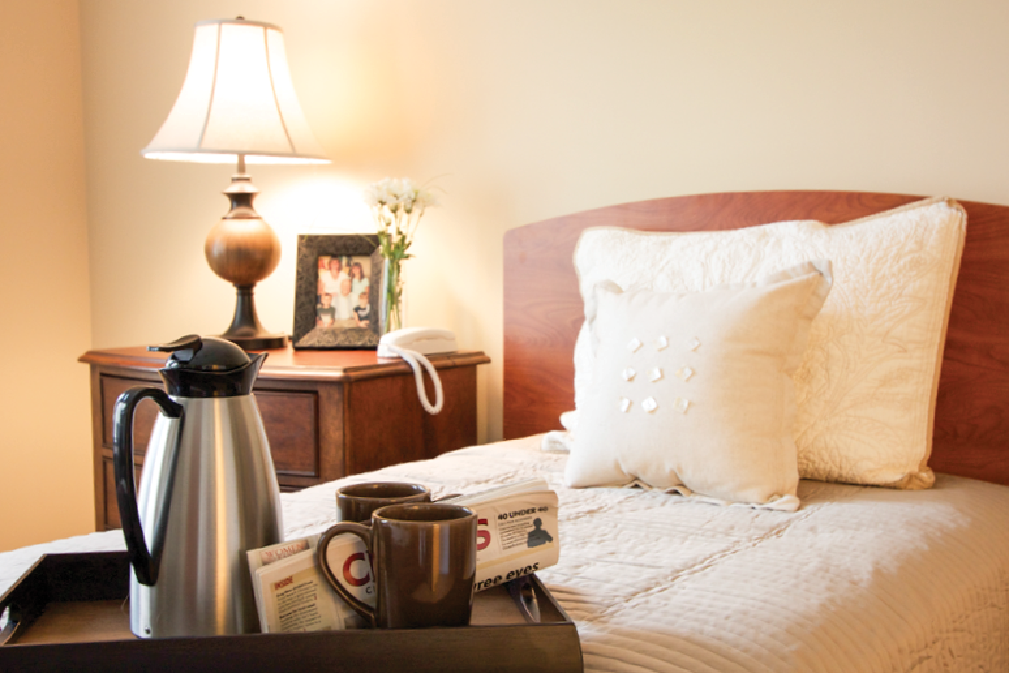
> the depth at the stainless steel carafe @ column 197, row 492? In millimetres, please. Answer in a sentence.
In this image, the depth of the stainless steel carafe @ column 197, row 492 is roughly 1138 millimetres.
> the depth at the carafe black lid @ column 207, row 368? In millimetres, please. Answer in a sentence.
In this image, the depth of the carafe black lid @ column 207, row 368 is roughly 1153 millimetres.
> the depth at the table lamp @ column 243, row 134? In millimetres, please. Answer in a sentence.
In this image, the depth of the table lamp @ column 243, row 134 is roughly 2700 millimetres.
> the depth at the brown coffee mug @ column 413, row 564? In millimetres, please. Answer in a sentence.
In this image, the depth of the brown coffee mug @ column 413, row 564 is roughly 1097 millimetres.
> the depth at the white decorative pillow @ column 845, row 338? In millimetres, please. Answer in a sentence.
In this image, the depth of the white decorative pillow @ column 845, row 338 is roughly 1997 millimetres.
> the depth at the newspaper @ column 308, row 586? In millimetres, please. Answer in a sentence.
In this image, the depth of the newspaper @ column 308, row 586 is roughly 1129 millimetres.
